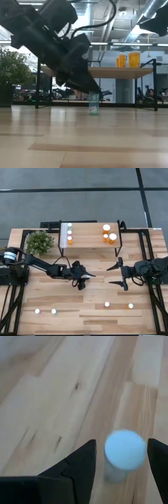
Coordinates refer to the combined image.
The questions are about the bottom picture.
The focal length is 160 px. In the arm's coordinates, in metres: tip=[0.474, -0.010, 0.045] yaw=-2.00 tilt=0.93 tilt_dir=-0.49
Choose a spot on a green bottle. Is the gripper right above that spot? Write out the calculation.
Green bottle: at (124, 452)
Going straight down, the gripper lands at: (122, 446)
Error right in the picture ≈ -0.002 m
Error up in the picture ≈ -0.012 m
Picture right, in the arm's axes = (cos(yaw), sin(yaw)) = (cos(-2.00), sin(-2.00)) = (-0.416, -0.909)
Picture up, in the arm's axes = (-sin(yaw), cos(yaw)) = (0.909, -0.416)
Move = error right × picture right + error up × picture up = -0.002 × (-0.416, -0.909) + (-0.012) × (0.909, -0.416) = (-0.010, 0.007) m
Target = tip + move = (0.474, -0.010) + (-0.010, 0.007) = (0.464, -0.003) m
Length of the move = √((-0.010)² + 0.007²) = 0.012 m
Lined up (within 0.02 m)? 0.012 < 0.02, so yes
